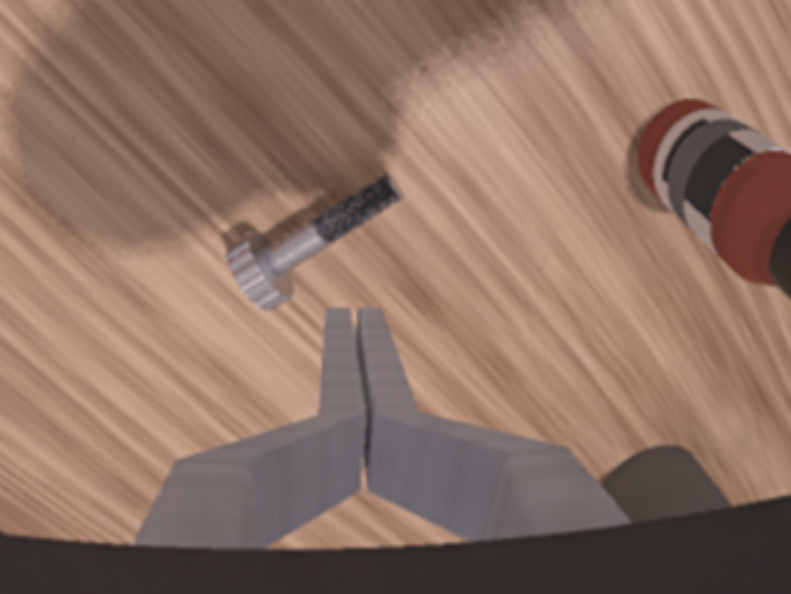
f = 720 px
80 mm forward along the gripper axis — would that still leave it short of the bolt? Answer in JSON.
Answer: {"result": true}
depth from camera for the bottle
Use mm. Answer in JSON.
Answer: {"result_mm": 182}
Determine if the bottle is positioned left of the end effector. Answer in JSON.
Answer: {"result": false}
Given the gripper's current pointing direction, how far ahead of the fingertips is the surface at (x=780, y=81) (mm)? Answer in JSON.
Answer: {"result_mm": 144}
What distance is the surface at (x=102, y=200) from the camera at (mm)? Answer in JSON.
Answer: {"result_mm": 264}
